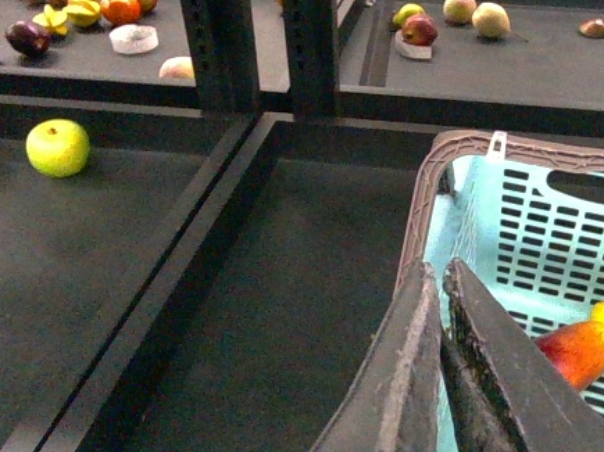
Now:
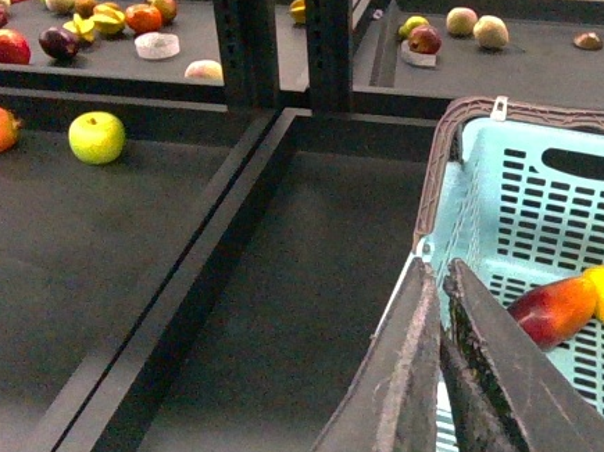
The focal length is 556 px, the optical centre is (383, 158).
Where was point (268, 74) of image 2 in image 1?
[246, 74]
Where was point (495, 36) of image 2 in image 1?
[495, 25]
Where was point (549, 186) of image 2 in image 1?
[554, 211]
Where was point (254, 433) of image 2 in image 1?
out of view
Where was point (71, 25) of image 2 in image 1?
[41, 18]
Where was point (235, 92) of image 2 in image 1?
[209, 96]
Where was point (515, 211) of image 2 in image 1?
[517, 237]
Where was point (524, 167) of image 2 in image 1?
[526, 189]
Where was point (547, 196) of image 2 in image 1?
[553, 222]
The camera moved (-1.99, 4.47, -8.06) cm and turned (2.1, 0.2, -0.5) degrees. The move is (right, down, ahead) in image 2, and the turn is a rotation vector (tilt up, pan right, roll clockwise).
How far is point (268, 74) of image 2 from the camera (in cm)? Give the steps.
Same point in image 1: (246, 74)
Lens distortion: small
With the camera's turn undone = (246, 74) rotated by (-2.1, -0.2, 0.5) degrees = (245, 93)
Disparity in x = 245 - 268 = -23 px
Pixels from centre = 245 - 383 = -138 px
Depth = (focal length × move right - pixels from centre × move ahead) / disparity = (556 × (-1.99) - (-138) × (-8.06)) / (-23) = (-1106.44 - 1112.28) / (-23) = -2218.72 / (-23) = 96.5 cm
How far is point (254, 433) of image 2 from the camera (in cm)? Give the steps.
Same point in image 1: out of view, so can't triangulate
Depth by eye ≈ 51.5 cm
